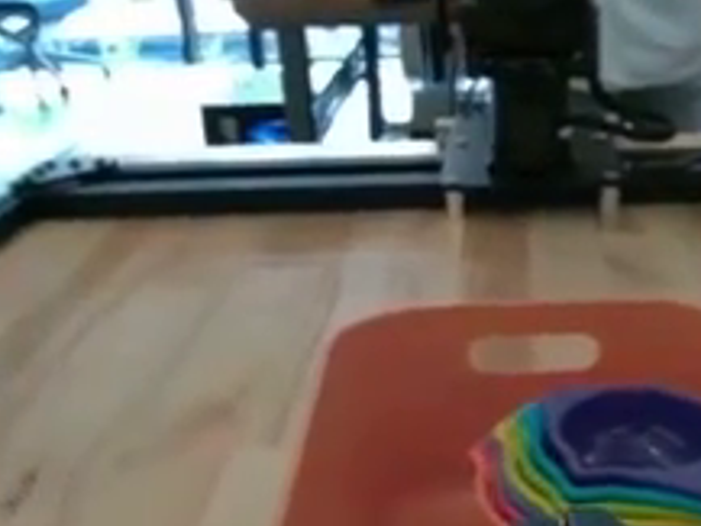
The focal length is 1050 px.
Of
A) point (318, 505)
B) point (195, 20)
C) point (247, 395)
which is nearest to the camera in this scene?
point (318, 505)

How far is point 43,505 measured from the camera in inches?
17.24

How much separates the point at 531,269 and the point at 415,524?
287mm

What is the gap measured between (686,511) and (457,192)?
1.685ft

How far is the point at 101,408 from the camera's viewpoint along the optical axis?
521 millimetres

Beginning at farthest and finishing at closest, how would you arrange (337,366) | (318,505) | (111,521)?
(111,521), (337,366), (318,505)

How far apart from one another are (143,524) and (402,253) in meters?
0.33

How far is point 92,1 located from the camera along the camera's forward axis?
4763 mm

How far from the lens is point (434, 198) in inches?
30.71

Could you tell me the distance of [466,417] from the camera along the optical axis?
397 millimetres

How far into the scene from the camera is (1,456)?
483 mm

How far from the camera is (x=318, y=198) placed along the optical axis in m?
0.80

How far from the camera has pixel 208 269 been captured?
70.9 centimetres

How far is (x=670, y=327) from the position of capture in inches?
14.69

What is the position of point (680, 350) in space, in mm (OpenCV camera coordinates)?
(121, 32, 372)

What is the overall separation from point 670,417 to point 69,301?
0.46 m

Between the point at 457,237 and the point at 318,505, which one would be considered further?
the point at 457,237

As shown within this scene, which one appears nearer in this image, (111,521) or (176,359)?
(111,521)

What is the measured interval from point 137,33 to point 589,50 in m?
4.29

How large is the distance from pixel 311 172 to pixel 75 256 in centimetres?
19.5

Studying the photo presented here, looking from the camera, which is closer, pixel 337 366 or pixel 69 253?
pixel 337 366

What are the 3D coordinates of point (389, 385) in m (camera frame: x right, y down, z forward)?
(0.015, 0.046, 0.389)

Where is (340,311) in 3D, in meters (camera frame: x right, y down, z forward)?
(-0.004, 0.029, 0.608)
